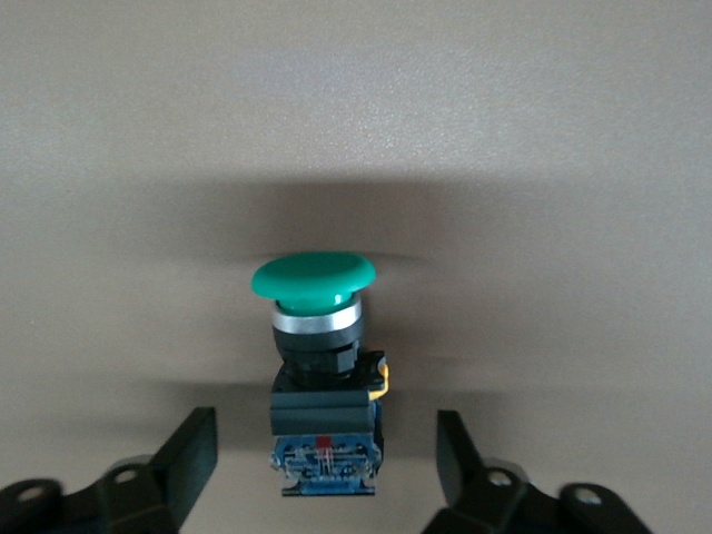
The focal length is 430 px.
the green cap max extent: 3.8 centimetres
